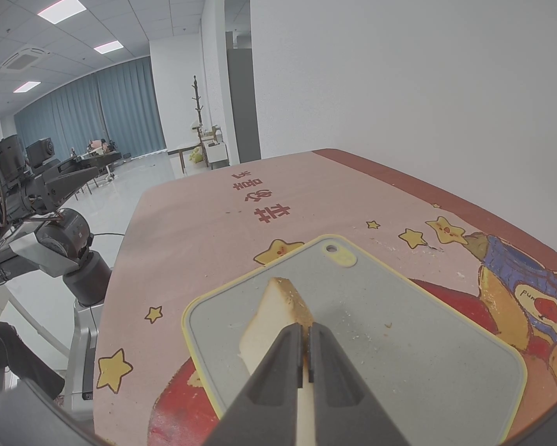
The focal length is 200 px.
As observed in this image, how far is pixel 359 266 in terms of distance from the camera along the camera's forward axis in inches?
7.86

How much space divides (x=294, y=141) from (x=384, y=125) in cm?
53.2

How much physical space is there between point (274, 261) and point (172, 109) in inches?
204.24

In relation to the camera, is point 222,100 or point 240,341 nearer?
point 240,341

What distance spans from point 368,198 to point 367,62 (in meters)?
0.40

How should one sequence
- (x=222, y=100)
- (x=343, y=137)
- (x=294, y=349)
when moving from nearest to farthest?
1. (x=294, y=349)
2. (x=343, y=137)
3. (x=222, y=100)

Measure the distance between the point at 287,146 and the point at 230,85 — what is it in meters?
1.99

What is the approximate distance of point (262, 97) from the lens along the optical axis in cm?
113.3

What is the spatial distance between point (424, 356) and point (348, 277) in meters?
0.10

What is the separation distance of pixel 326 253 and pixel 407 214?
162 mm

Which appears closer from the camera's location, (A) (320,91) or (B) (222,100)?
(A) (320,91)

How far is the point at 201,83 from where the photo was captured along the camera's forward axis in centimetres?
378.5

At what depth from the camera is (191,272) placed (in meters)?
0.22

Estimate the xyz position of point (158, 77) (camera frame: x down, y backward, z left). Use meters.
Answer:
(-3.122, -3.544, 2.731)

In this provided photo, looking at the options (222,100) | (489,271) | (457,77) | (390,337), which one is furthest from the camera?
(222,100)

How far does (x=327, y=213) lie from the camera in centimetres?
29.9

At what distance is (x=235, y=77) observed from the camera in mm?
2245

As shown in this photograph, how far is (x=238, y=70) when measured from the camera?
2.20m

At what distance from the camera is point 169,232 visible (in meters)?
0.30

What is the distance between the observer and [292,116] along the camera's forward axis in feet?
2.84

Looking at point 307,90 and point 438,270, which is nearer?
point 438,270

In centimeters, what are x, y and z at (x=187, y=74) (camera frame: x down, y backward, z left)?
(-319.4, -364.6, 207.3)

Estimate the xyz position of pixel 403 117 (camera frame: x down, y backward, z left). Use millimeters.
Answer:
(-248, -380, -284)
